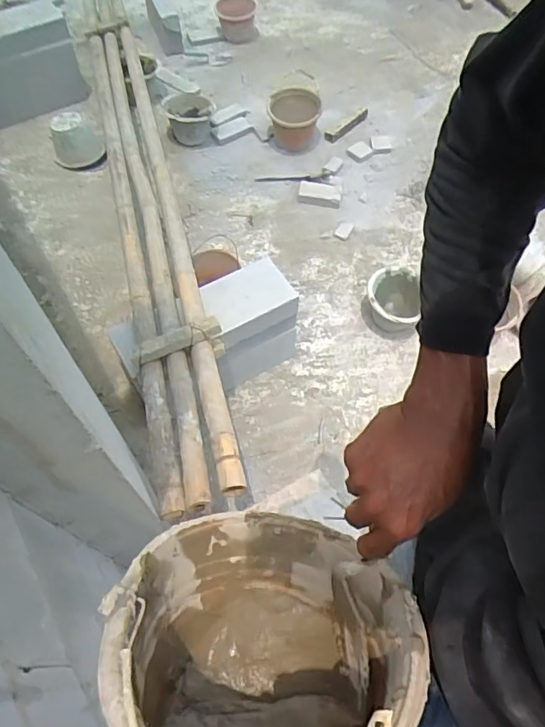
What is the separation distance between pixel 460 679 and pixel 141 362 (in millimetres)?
1133

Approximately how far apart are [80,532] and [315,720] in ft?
2.109

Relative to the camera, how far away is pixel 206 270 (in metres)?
1.813

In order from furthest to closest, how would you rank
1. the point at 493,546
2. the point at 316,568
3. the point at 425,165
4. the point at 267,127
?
the point at 425,165, the point at 267,127, the point at 316,568, the point at 493,546

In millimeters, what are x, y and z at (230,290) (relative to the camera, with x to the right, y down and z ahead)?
(-132, -227, 1626)

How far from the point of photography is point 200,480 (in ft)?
3.958

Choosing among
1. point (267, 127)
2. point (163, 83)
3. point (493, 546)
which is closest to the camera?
point (493, 546)

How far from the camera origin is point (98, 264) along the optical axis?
1.969 meters

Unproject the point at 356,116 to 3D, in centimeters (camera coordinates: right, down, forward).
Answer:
(41.6, -122.7, 262.2)

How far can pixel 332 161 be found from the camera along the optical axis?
2.402 meters

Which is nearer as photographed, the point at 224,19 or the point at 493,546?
the point at 493,546

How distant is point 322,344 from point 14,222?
4.045 feet

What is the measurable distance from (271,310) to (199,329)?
0.317 metres

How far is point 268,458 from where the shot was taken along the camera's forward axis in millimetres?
1790

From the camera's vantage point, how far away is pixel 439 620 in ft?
1.406

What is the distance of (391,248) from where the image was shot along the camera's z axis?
2.339 meters

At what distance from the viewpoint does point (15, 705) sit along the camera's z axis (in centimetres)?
45.0

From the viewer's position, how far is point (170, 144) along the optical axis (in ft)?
6.835

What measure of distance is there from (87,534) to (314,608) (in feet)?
2.086

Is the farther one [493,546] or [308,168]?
[308,168]

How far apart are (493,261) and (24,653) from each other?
0.570m

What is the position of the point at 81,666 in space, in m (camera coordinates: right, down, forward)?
(-0.244, 0.389, 0.661)
